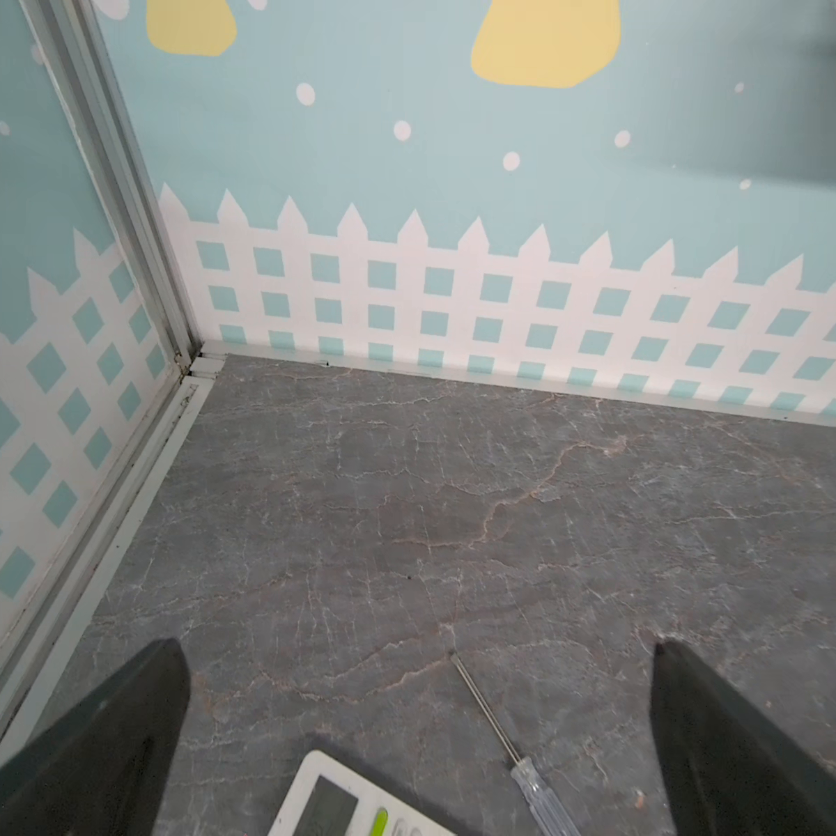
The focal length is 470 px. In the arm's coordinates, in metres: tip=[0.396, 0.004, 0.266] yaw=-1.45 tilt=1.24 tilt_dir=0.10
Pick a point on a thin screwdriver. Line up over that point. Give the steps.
Thin screwdriver: pixel (545, 805)
Spot straight below the gripper: (380, 816)
Error right in the image ≈ 0.100 m
Error up in the image ≈ 0.005 m
Image right, in the arm's axes = (cos(yaw), sin(yaw)) = (cos(-1.45), sin(-1.45)) = (0.121, -0.993)
Image up, in the arm's axes = (-sin(yaw), cos(yaw)) = (0.993, 0.121)
Move = error right * image right + error up * image up = 0.100 * (0.121, -0.993) + 0.005 * (0.993, 0.121) = (0.017, -0.099) m
New position = tip + move = (0.396, 0.004) + (0.017, -0.099) = (0.413, -0.095) m
Distance to move = sqrt(0.017^2 + (-0.099)^2) = 0.100 m
Already lined up (within 0.02 m)? 0.100 >= 0.02, so no
